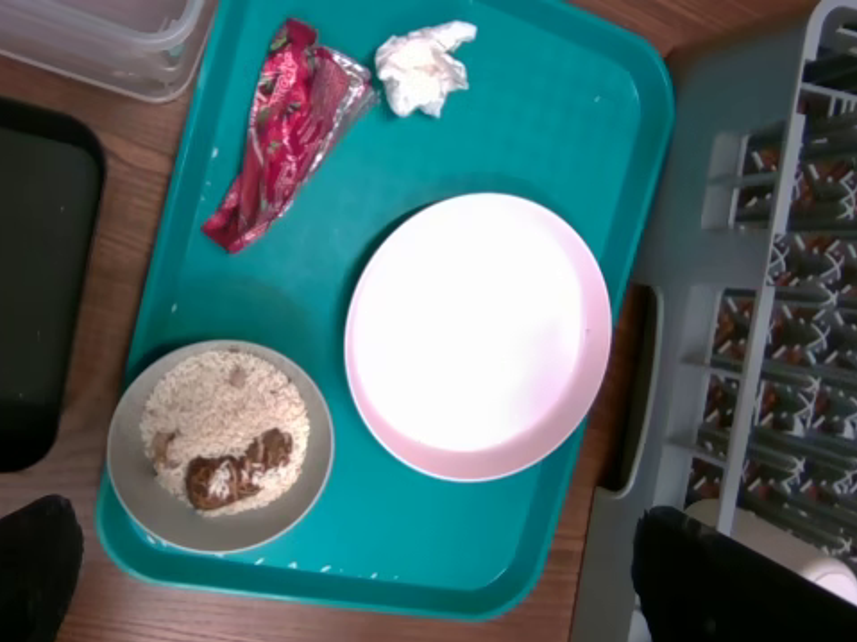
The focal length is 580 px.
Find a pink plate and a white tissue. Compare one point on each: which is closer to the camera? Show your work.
Pink plate: at (478, 322), depth: about 38.8 cm
White tissue: at (419, 70), depth: about 33.7 cm
Comparison: 33.7 < 38.8
Closer to the camera: white tissue
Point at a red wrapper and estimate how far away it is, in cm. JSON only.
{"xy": [315, 95], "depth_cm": 32.8}
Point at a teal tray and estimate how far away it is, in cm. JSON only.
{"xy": [412, 544], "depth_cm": 40.1}
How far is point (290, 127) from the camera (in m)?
0.330
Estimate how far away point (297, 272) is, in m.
0.359
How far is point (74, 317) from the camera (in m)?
0.331
